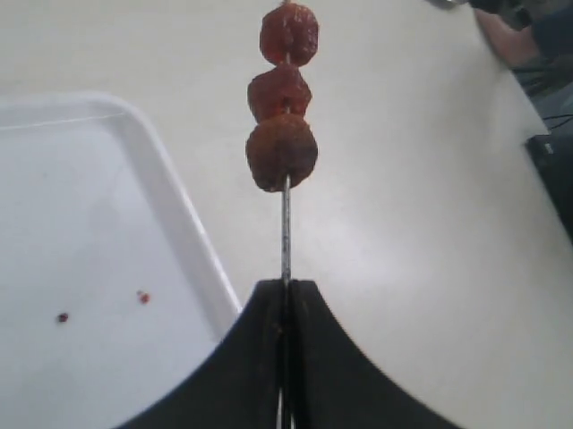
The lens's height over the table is 8.9 inches.
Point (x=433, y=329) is 0.0 inches above the table.
